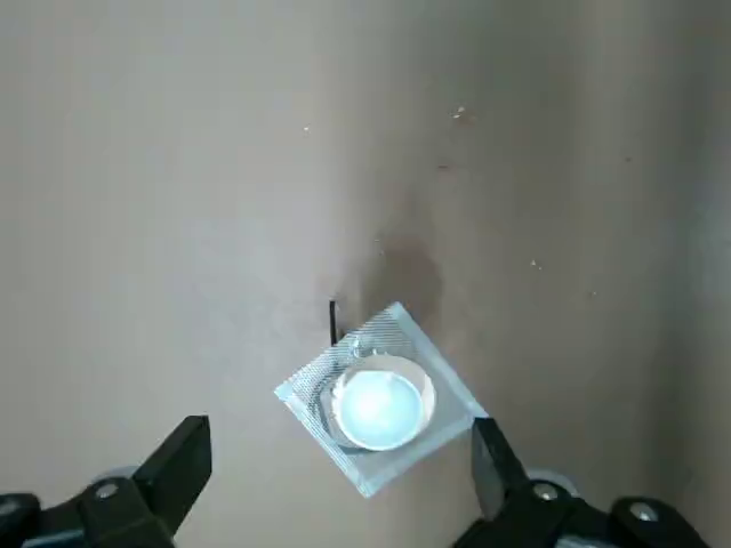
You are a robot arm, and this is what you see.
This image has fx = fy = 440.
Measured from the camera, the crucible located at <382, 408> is 13 inches away.
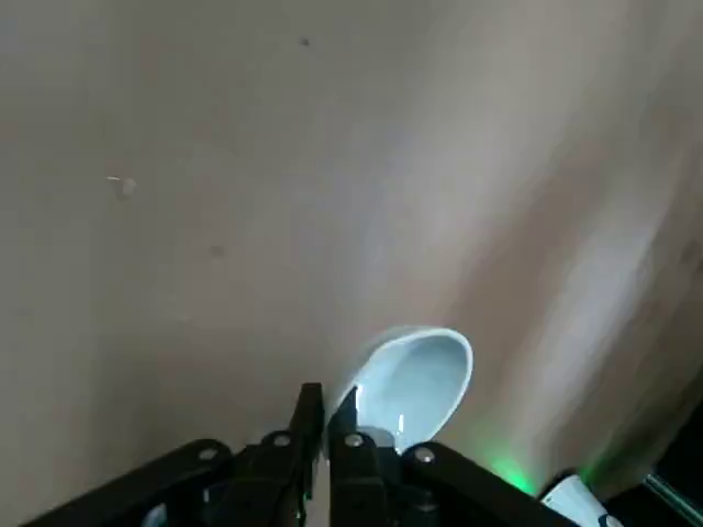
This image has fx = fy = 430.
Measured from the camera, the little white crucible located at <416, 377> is 6 inches away.
